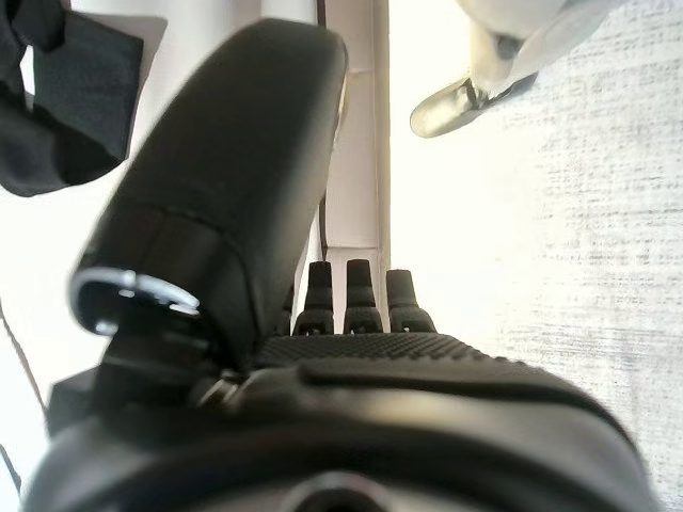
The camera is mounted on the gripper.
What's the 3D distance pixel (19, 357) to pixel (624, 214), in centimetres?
95.5 cm
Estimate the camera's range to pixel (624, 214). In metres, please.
0.461 m
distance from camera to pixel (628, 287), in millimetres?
482 mm
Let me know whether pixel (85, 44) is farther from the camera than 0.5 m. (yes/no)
No
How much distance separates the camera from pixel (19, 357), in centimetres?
51.9 cm
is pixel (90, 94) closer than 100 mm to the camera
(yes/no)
No
